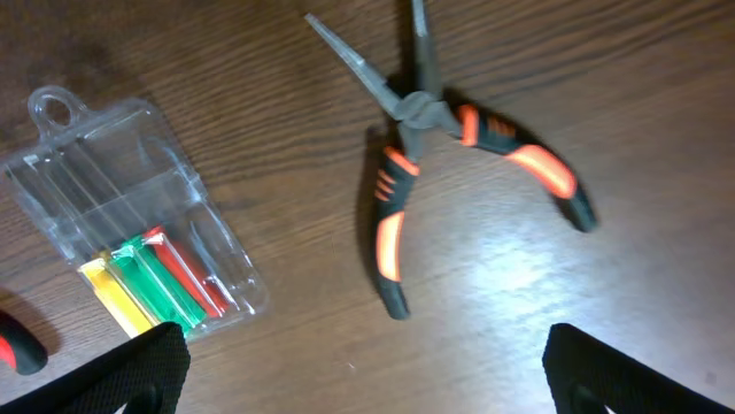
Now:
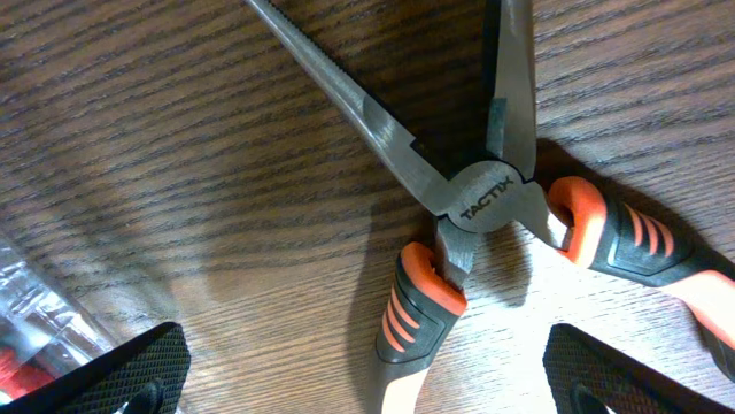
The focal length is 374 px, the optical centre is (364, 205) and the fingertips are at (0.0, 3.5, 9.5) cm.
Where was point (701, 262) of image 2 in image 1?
[526, 141]
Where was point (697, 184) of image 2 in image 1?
[529, 111]
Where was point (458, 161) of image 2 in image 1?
[407, 94]
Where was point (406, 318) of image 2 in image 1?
[387, 179]
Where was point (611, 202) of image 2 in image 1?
[481, 114]
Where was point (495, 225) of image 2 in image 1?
[427, 125]
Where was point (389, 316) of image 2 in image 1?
[378, 184]
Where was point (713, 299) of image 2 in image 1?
[537, 159]
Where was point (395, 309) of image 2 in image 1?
[381, 178]
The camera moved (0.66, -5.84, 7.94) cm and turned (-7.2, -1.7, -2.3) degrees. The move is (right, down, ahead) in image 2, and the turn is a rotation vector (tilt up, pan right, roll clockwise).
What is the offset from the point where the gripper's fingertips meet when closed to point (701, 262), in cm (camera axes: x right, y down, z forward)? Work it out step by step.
In image 1: (526, 141)
Lens distortion: small
Corrected for the turn = (526, 141) rotated by (7.2, 1.7, 2.3) degrees = (548, 97)
Shift in y = 97 - 262 = -165 px
Pixels from centre = 97 - 205 = -108 px
Depth = (focal length * move down - pixels from centre * move ahead) / shift = (374 * (-5.84) - (-108) * 7.94) / (-165) = (-2184.16 - (-857.52)) / (-165) = -1326.64 / (-165) = 8.0 cm
Right of the camera = (x - centre x) * depth / focal length = (701 - 364) * 8.0 / 374 = 7.2 cm
Down from the camera = (y - centre y) * depth / focal length = (262 - 205) * 8.0 / 374 = 1.2 cm
Offset = (right, down, depth) - fingertips = (7.2, 1.2, 8.0) - (0.0, 3.5, 9.5) = (7.2, -2.3, -1.5) cm
Between the fingers? no
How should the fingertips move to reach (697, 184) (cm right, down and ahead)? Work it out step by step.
In image 1: (529, 111)
Lens distortion: small
Corrected for the turn = (529, 111) rotated by (7.2, 1.7, 2.3) degrees = (554, 65)
Shift in x = 554 - 697 = -143 px
Pixels from centre = 554 - 364 = 190 px
Depth = (focal length * move right - pixels from centre * move ahead) / shift = (374 * 0.66 - 190 * 7.94) / (-143) = (246.84 - 1508.6) / (-143) = -1261.76 / (-143) = 8.8 cm
Right of the camera ~ 8.0 cm
Down from the camera ~ -0.5 cm
Offset = (right, down, depth) - fingertips = (8.0, -0.5, 8.8) - (0.0, 3.5, 9.5) = (8.0, -4.0, -0.7) cm
Between the fingers? no
